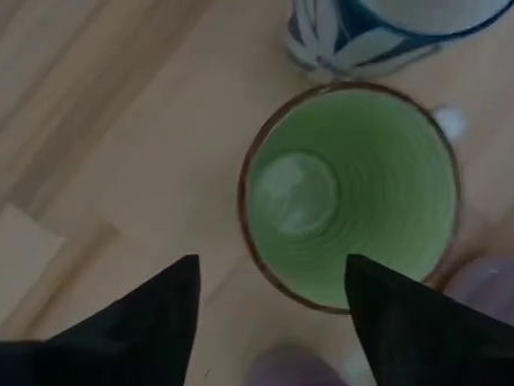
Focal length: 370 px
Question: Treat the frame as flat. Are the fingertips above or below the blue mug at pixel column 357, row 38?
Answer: In the frame, the fingertips are below the blue mug at pixel column 357, row 38.

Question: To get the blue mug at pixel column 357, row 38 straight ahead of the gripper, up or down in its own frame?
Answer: It's up in the gripper's frame.

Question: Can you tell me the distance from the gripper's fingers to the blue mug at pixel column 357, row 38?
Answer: I estimate 0.102 m.

